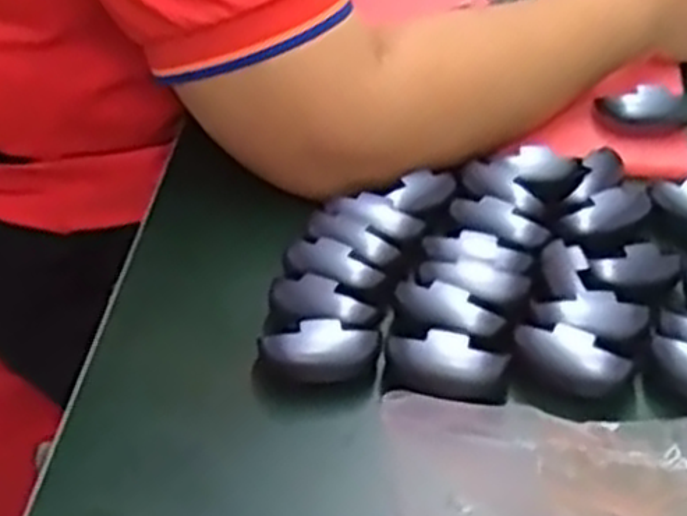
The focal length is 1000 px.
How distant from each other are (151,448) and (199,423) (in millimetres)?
25

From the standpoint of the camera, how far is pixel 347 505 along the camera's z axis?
432 mm

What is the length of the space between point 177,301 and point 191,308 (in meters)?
0.011

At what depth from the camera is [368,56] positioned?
52.1 centimetres

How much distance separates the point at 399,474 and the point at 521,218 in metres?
0.218

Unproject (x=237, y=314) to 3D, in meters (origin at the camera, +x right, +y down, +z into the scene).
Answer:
(-0.053, 0.028, 0.497)

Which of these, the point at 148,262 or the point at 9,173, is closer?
the point at 148,262

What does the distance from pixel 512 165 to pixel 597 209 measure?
0.051 m

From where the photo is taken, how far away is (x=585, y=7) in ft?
1.859

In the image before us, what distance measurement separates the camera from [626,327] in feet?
1.555

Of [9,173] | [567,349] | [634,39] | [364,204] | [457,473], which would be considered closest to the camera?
[457,473]

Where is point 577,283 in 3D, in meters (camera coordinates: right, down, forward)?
(0.110, 0.012, 0.473)

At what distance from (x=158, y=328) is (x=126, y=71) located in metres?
0.184

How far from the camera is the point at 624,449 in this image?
31.6 centimetres

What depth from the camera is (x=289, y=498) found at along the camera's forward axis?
0.433m

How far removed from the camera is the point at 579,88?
0.596 m

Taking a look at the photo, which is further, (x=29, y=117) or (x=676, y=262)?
(x=29, y=117)

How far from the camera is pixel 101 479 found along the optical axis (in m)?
0.437

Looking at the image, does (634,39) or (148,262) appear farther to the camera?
(634,39)

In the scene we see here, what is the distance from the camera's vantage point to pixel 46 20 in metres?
0.596

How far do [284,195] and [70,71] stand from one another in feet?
0.564

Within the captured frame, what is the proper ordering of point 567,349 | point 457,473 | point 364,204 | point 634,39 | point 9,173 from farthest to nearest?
1. point 9,173
2. point 634,39
3. point 364,204
4. point 567,349
5. point 457,473

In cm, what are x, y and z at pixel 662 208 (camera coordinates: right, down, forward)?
(16.9, -2.6, 53.7)
